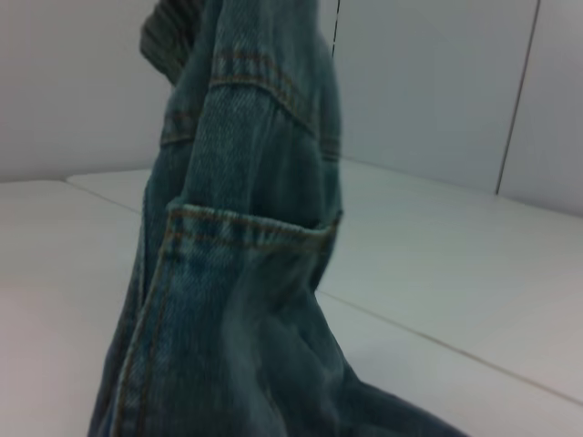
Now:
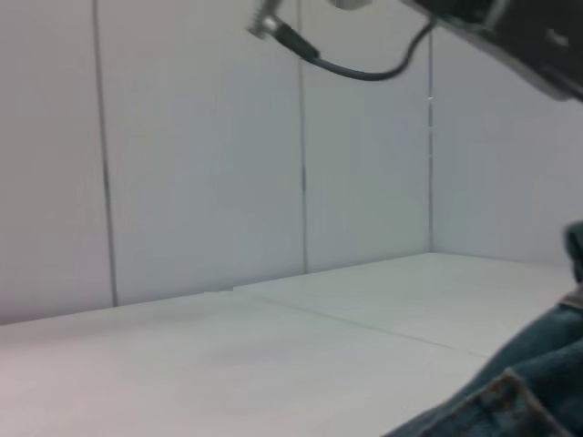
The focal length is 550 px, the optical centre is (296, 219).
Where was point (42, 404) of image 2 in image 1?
out of view
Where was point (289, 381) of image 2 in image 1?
[86, 342]
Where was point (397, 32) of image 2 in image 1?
out of view
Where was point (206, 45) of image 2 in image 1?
out of view
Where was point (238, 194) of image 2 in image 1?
[80, 53]
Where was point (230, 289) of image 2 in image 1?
[65, 178]
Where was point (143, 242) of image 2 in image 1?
out of view
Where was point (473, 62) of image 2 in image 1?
out of view
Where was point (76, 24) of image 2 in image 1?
out of view
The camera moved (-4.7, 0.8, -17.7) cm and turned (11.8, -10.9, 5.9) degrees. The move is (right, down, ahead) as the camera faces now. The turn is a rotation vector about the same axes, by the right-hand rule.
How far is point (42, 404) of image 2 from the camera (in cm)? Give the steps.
Same point in image 1: out of view, so can't triangulate
Depth ≈ 48.7 cm
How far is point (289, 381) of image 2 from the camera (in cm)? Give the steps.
Same point in image 1: (86, 342)
Lens distortion: small
With the camera's turn undone = (86, 342) rotated by (-11.8, 10.9, -5.9) degrees = (208, 475)
Disparity in y = 475 − 381 = 94 px
Pixels from centre = 475 − 219 = 256 px
Depth = (focal length × move down − pixels from centre × move ahead) ÷ disparity = (550 × 0.8 − 256 × (-17.7)) ÷ 94 = (440 − (-4531.2)) ÷ 94 = 4971.2 ÷ 94 = 52.9 cm
